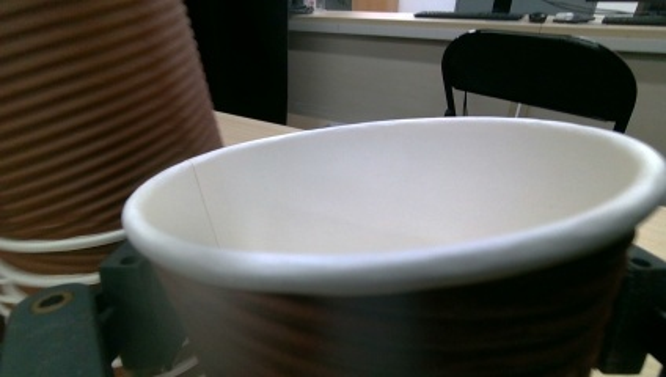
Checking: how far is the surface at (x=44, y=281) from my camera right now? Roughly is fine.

10 cm.

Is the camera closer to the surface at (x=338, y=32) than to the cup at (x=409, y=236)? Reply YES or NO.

NO.

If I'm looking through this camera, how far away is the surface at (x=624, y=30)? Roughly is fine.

114 cm.

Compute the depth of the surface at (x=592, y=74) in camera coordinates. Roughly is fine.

74 cm.

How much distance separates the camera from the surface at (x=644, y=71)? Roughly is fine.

118 cm.

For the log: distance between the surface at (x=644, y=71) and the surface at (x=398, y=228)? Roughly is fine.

155 cm.

